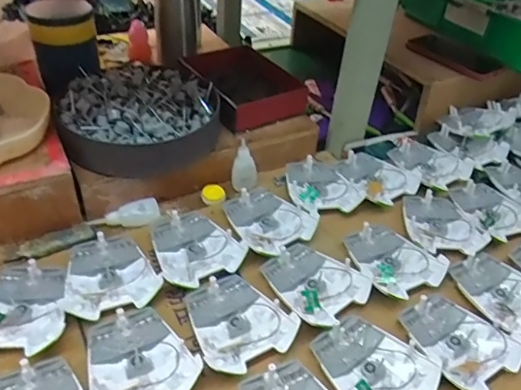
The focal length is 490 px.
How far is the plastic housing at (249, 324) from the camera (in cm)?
51.4
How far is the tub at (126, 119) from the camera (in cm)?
67.9
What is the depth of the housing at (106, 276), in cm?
55.2
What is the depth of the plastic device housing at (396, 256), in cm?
58.9
